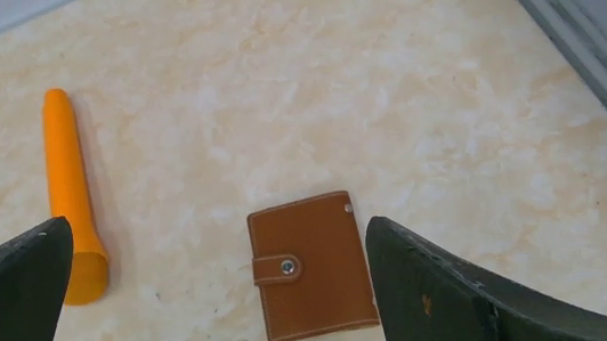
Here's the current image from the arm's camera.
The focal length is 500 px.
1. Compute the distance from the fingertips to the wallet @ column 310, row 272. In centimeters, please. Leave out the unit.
23.5
